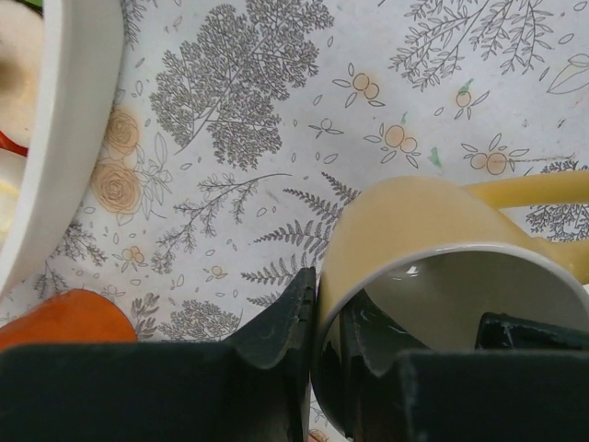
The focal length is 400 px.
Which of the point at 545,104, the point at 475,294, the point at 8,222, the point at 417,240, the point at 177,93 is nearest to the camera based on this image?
the point at 417,240

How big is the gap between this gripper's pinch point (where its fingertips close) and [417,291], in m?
0.05

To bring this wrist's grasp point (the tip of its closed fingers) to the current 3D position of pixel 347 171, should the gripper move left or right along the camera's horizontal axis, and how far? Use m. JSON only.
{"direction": "right", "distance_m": 0.021}

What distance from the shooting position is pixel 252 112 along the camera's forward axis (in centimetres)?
25.0

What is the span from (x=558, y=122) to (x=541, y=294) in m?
0.14

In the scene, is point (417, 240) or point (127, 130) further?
point (127, 130)

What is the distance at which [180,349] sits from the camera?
0.115ft

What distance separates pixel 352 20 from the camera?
0.716ft

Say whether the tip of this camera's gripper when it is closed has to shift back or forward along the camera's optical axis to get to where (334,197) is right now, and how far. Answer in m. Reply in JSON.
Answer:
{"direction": "forward", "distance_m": 0.103}

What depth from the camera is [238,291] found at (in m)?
0.29

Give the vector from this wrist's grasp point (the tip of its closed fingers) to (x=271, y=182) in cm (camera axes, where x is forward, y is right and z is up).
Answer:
(11.2, -2.7, 4.5)

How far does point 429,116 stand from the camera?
0.726ft

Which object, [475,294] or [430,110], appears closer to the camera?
[475,294]

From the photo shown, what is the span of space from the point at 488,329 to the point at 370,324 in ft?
0.11

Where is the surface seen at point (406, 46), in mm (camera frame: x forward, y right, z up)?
(214, 62, 97)

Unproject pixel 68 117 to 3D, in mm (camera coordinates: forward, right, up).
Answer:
(212, -114, 52)

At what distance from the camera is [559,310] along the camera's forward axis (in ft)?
0.36

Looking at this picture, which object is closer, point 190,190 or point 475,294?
point 475,294

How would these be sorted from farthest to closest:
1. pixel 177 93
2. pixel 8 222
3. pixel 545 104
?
pixel 177 93, pixel 8 222, pixel 545 104

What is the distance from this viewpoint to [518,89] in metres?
0.20

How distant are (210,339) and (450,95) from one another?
24.3cm

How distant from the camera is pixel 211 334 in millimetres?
312

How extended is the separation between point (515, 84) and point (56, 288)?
0.36m

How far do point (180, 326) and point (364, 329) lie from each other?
0.26m

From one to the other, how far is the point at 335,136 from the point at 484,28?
3.92 inches

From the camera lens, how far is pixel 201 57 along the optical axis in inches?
9.78

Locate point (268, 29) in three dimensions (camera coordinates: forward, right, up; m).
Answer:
(0.232, -0.015, 0.111)
